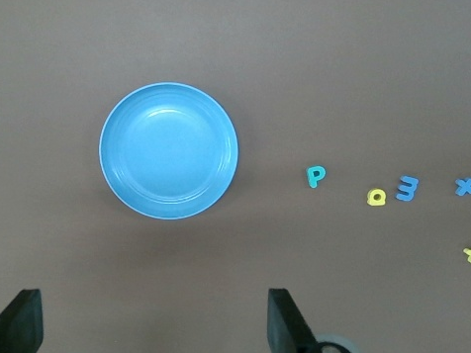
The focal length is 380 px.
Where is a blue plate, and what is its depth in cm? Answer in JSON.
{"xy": [169, 147], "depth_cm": 56.3}
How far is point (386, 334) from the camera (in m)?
0.608
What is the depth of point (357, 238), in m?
0.587
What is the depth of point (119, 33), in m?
0.548
